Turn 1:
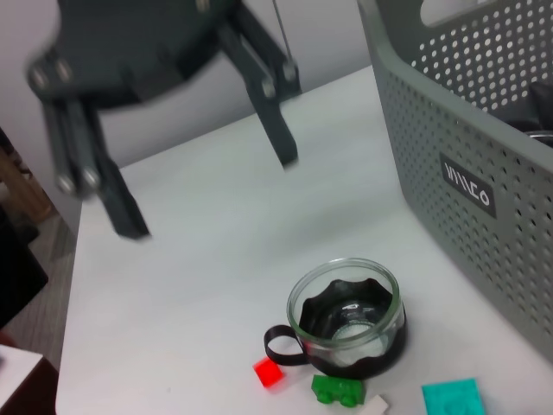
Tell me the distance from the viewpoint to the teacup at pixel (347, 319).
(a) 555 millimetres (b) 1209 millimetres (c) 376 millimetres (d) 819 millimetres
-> (c)
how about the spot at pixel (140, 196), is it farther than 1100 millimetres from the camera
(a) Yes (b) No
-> (b)
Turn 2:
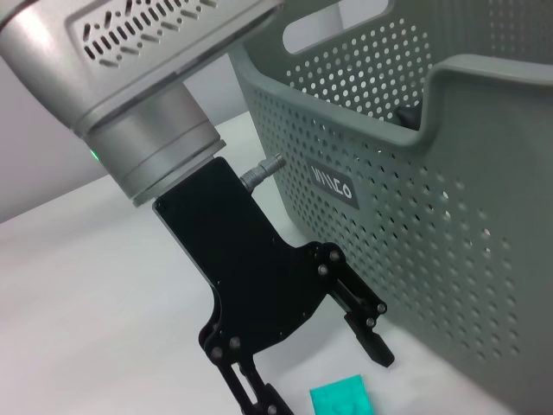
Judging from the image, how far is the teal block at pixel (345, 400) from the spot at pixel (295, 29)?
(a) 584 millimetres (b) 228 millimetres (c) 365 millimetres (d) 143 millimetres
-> (a)
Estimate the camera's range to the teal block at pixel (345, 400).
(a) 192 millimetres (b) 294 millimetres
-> (b)
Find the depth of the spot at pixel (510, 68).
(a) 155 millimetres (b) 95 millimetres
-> (a)
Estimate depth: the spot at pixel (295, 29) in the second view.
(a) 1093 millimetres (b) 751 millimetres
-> (b)
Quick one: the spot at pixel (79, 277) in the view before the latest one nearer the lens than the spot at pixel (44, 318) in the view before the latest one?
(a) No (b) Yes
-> (b)
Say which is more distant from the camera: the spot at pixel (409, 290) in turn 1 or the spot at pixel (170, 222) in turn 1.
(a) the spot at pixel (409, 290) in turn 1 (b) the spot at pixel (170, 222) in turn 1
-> (b)
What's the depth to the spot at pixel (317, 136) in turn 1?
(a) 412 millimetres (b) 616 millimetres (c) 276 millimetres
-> (b)
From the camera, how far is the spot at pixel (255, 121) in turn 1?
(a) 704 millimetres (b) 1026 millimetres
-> (a)
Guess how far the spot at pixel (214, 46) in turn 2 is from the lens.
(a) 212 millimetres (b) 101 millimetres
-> (a)
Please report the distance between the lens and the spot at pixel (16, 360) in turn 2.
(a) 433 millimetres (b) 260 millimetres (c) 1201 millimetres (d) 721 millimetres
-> (a)
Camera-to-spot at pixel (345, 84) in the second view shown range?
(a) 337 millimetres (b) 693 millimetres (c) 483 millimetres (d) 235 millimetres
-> (c)
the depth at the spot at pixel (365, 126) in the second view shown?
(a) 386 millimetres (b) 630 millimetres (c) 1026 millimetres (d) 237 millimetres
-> (d)
